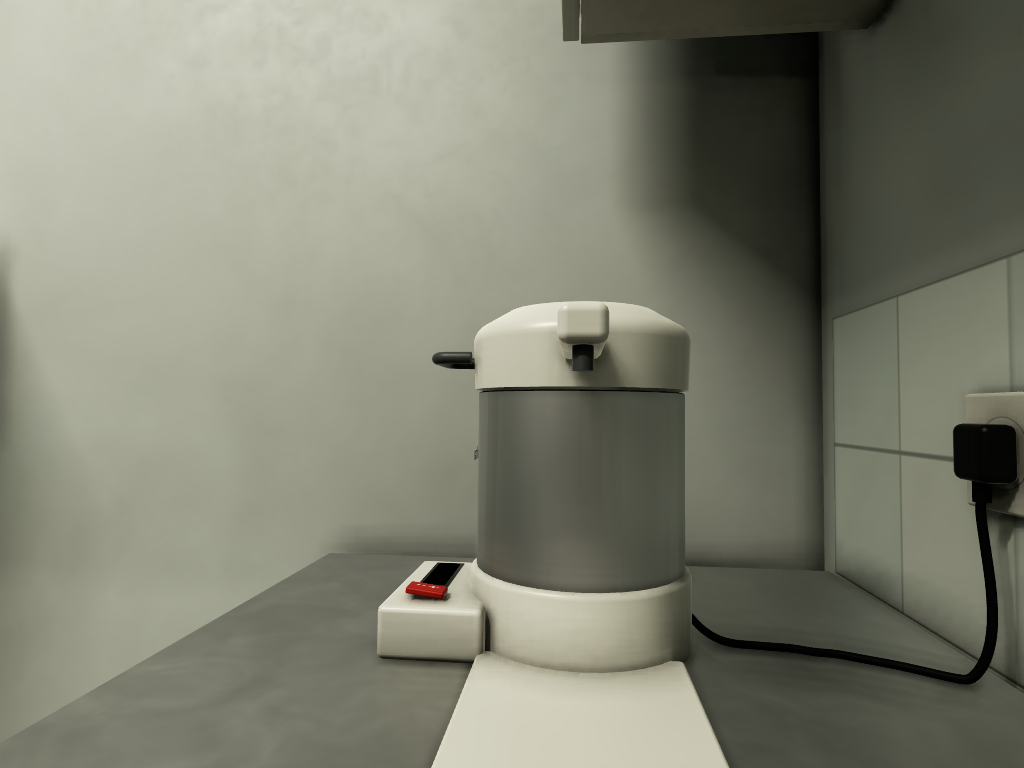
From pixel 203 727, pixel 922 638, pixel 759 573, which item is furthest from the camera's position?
pixel 759 573

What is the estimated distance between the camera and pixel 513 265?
0.80 metres

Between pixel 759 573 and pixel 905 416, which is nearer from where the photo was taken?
pixel 905 416

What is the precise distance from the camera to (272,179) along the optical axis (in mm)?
838

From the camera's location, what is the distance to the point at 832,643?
0.49 m

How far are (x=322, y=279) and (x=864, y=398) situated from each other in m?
0.68

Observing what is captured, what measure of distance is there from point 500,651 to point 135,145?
0.86m

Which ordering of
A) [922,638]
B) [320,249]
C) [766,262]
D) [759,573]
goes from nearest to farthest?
1. [922,638]
2. [759,573]
3. [766,262]
4. [320,249]

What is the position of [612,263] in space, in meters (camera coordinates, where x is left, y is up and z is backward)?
(-0.131, 0.157, -0.784)

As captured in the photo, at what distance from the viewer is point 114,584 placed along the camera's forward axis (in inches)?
32.88

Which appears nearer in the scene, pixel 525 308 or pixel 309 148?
pixel 525 308

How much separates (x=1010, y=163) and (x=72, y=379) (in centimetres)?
107.8

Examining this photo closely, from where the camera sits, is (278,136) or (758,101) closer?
(758,101)

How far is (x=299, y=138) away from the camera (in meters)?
0.84

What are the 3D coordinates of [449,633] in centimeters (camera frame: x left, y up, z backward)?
(4.6, -18.2, -44.1)

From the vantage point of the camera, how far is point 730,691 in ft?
1.32

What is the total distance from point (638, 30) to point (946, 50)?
0.929ft

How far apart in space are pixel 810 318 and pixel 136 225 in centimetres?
92.4

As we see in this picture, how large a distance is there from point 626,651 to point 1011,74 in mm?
488

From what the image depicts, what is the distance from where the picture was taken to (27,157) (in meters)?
0.88

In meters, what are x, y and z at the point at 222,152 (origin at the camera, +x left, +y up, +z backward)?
(0.407, 0.326, -0.848)

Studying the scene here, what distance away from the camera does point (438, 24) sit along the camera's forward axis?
2.701 ft

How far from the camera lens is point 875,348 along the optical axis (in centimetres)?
61.6
